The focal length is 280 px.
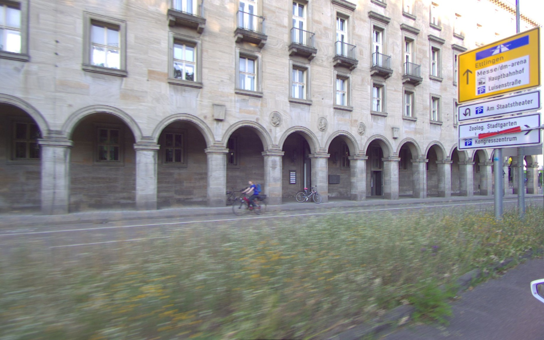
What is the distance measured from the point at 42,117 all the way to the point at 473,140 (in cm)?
1632

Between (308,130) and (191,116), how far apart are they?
7671mm

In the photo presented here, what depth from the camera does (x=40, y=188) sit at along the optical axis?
14618 mm

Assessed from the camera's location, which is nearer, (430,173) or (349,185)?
(349,185)

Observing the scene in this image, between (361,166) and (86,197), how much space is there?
1790cm

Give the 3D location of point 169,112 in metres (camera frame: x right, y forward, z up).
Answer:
(-5.39, 14.39, 2.94)

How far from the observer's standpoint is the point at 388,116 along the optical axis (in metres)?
22.3

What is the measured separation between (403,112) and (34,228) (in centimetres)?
2470

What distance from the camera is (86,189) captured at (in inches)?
613

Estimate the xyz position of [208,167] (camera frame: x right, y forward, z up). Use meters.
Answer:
(-3.59, 15.34, 0.22)

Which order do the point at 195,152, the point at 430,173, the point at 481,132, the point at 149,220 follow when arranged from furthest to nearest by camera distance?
the point at 430,173 → the point at 195,152 → the point at 149,220 → the point at 481,132

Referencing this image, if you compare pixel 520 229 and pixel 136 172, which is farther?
pixel 136 172

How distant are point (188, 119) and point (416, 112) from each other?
63.2ft

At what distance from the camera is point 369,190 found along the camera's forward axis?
2594 centimetres

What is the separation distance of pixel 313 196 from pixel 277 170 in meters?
3.37

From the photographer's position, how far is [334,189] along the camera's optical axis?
24.1m

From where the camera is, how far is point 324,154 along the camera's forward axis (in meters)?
19.1

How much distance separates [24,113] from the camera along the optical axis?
47.0ft

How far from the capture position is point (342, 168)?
80.4ft

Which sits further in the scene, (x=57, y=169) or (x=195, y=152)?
(x=195, y=152)

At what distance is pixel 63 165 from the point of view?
12.3 m

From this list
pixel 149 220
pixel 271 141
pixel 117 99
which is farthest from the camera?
pixel 271 141

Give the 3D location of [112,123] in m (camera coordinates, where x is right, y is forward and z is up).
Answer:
(-9.35, 16.18, 2.69)
